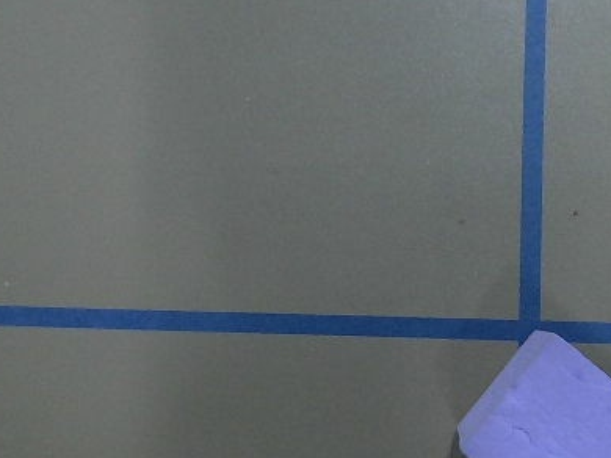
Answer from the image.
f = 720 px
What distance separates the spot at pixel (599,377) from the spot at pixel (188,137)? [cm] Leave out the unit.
22.7

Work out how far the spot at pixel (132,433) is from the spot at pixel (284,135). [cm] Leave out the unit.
16.6

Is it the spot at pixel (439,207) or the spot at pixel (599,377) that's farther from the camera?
spot at pixel (439,207)

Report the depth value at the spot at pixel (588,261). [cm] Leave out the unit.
33.5

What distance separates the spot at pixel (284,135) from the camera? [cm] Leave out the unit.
36.8

